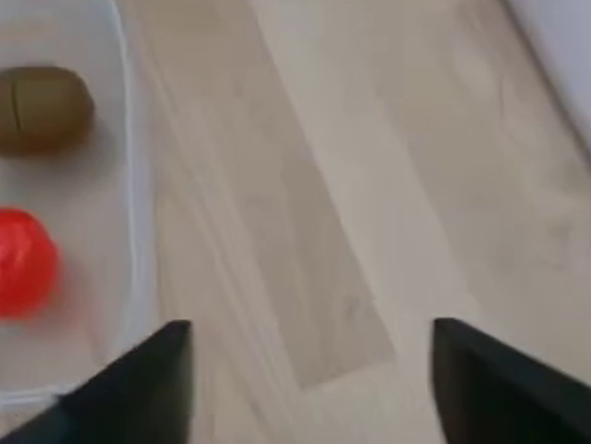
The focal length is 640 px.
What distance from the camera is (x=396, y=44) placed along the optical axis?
14.50 inches

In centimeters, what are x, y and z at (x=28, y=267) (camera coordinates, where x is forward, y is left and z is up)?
(28.1, 12.2, -2.1)

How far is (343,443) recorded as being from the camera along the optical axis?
287mm

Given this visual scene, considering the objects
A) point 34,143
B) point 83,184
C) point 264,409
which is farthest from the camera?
point 83,184

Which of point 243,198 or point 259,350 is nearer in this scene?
point 259,350

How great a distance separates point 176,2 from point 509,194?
0.741 ft

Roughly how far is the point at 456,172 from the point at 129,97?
0.187 metres

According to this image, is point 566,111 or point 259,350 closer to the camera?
point 259,350

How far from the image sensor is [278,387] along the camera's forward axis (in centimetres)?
29.8

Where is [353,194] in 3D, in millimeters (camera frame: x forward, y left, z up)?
(334, -29, 14)

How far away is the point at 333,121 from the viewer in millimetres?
351

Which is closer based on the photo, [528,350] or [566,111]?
[528,350]

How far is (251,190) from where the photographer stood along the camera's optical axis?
1.108 feet

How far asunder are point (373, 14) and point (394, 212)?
0.413ft

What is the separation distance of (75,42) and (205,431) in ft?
0.801

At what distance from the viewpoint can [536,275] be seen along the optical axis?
1.025 ft

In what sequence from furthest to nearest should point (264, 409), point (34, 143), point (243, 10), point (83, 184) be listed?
point (243, 10) > point (83, 184) > point (34, 143) > point (264, 409)

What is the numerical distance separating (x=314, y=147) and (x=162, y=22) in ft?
0.418

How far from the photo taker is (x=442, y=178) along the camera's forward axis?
335mm

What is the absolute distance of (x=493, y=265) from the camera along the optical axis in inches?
12.43

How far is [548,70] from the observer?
34.8cm

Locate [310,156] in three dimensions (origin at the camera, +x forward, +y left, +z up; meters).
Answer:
(0.344, -0.007, 0.035)

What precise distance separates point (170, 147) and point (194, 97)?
3.4 centimetres
